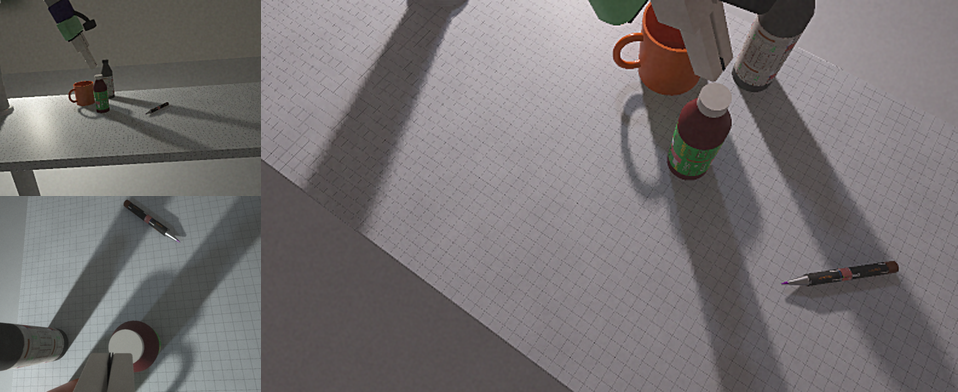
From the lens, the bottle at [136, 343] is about 16.1 cm away.
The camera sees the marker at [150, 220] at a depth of 33.8 cm.
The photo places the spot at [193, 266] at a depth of 31.8 cm.
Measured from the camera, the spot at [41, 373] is 32.2 cm away.
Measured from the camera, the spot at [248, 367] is 26.9 cm away.
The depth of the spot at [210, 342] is 28.5 cm.
